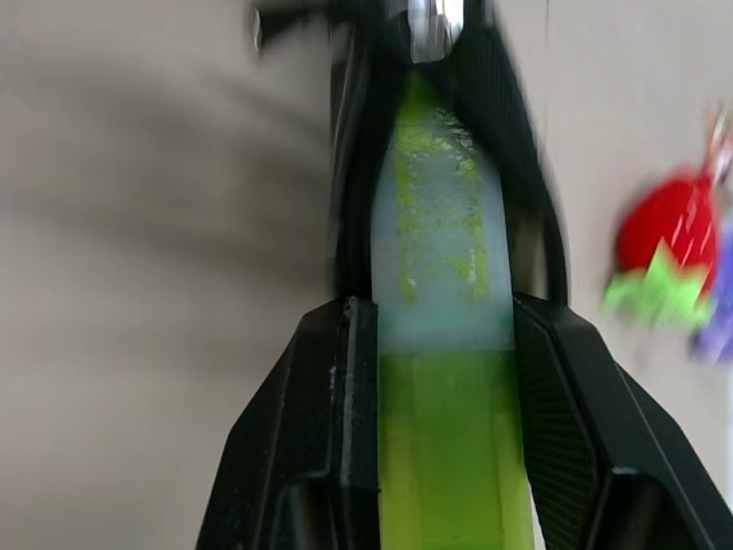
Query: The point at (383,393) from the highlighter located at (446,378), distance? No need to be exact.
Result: 11 millimeters
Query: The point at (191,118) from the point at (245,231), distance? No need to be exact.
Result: 39 millimeters
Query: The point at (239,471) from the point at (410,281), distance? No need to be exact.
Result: 41 millimeters
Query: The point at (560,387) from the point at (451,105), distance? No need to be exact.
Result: 51 millimeters
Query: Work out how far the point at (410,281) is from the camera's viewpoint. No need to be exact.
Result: 89 millimeters
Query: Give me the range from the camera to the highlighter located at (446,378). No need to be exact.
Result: 86 millimeters
